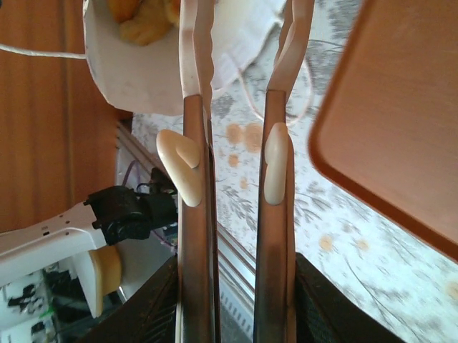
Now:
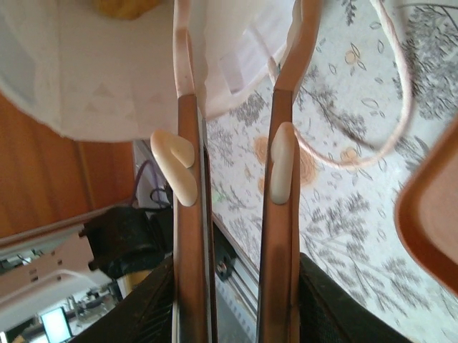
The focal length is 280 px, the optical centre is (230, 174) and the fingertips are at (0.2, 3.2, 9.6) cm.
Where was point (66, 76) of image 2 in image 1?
[105, 72]
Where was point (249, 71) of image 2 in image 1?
[226, 76]
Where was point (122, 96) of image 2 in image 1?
[141, 89]
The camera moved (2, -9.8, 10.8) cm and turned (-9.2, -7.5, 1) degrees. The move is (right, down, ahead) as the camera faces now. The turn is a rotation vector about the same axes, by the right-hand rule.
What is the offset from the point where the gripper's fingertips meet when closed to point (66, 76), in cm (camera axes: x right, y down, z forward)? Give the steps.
In image 1: (105, 72)
Lens distortion: small
Without the rotation = (105, 72) rotated by (9.2, 7.5, -1) degrees = (137, 26)
Disparity in x = 137 - 66 = 71 px
Pixels from centre = 137 - 230 = -93 px
Depth = (focal length * move right - pixels from centre * move ahead) / disparity = (280 * 2 - (-93) * 10.8) / 71 = (560 - (-1004.4)) / 71 = 1564.4 / 71 = 22.0 cm
Right of the camera ≈ -13.0 cm
Down from the camera ≈ -7.8 cm
From the fingertips = (right, down, depth) - fingertips = (-13.0, -7.8, 22.0) - (0.2, 3.2, 9.6) = (-13.2, -11.0, 12.4) cm
Would the fingertips close on that exact spot? no
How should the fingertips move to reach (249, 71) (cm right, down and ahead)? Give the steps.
In image 1: (226, 76)
Lens distortion: small
Without the rotation = (226, 76) rotated by (9.2, 7.5, -1) degrees = (262, 21)
Disparity in y = 21 - 71 = -50 px
Pixels from centre = 21 - 174 = -153 px
Depth = (focal length * move down - pixels from centre * move ahead) / disparity = (280 * (-9.8) - (-153) * 10.8) / (-50) = (-2744 - (-1652.4)) / (-50) = -1091.6 / (-50) = 21.8 cm
Right of the camera = (x - centre x) * depth / focal length = (249 - 230) * 21.8 / 280 = 1.5 cm
Down from the camera = (y - centre y) * depth / focal length = (71 - 174) * 21.8 / 280 = -8.0 cm
From the fingertips = (right, down, depth) - fingertips = (1.5, -8.0, 21.8) - (0.2, 3.2, 9.6) = (1.3, -11.2, 12.2) cm
Would the fingertips close on that exact spot? no
